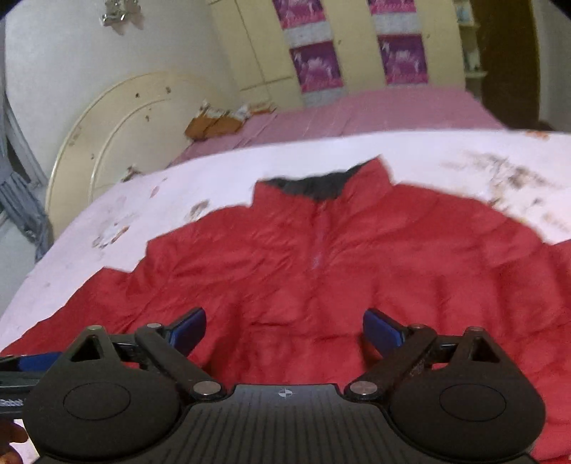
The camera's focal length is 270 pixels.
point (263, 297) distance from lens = 0.249m
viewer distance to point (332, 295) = 0.234m
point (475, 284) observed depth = 0.195m
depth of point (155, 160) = 1.430m
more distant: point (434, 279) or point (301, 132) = point (301, 132)
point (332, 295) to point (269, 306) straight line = 0.058m
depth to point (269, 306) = 0.236m
